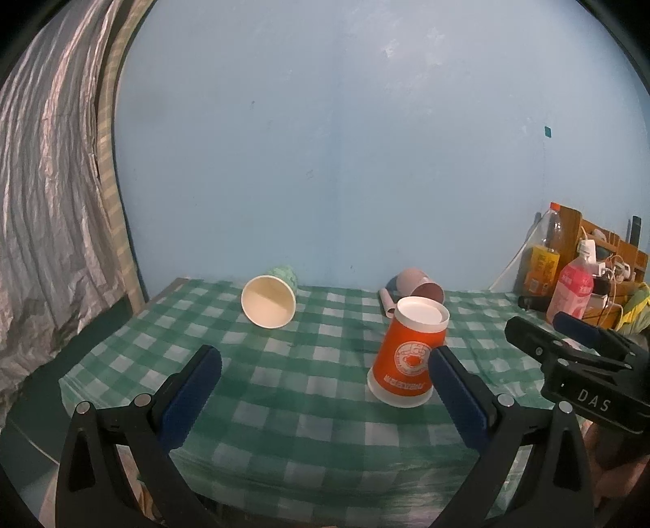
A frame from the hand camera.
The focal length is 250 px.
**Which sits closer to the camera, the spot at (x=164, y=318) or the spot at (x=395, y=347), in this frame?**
The spot at (x=395, y=347).

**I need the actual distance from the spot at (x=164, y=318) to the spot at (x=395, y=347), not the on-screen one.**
Approximately 37.6 cm.

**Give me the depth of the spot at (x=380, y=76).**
Approximately 37.6 cm.

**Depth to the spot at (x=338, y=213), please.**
Approximately 49.0 cm.

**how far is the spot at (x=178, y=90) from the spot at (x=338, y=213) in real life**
Approximately 47.2 cm.

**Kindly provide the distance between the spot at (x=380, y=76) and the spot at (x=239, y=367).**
Approximately 56.6 cm.

